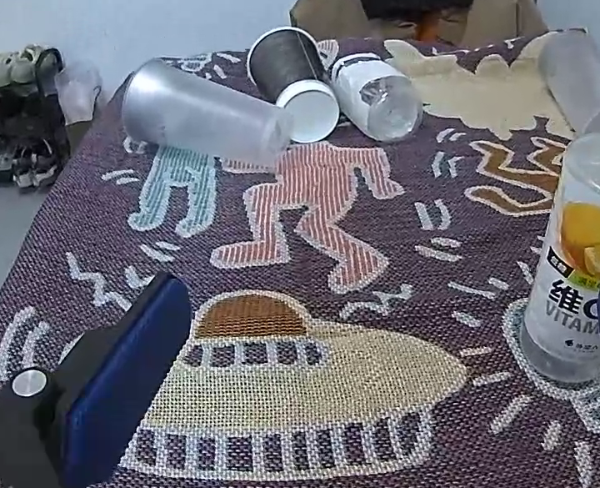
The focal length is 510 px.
Of the spot at pixel (146, 366) and the spot at pixel (242, 377), the one nearer the lens is the spot at pixel (146, 366).
Between the spot at pixel (408, 26) and the spot at pixel (312, 231), the distance is 88.0 centimetres.
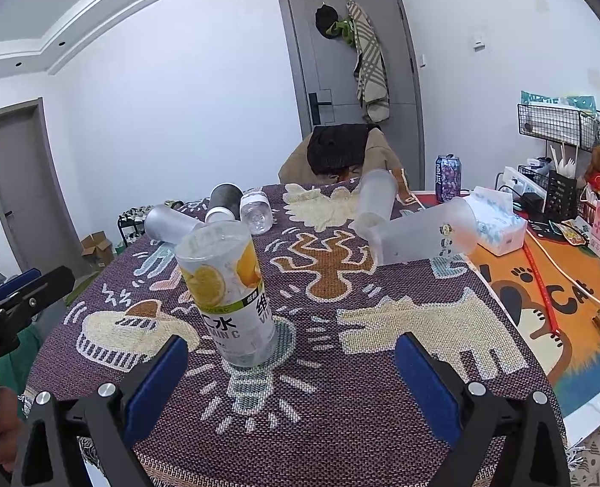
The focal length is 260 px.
Of the spot at pixel (445, 194) and the spot at pixel (383, 455), the one nearer the lens is the spot at pixel (383, 455).
Between the spot at pixel (445, 194) and the spot at pixel (101, 368), the distance is 72.8 centimetres.
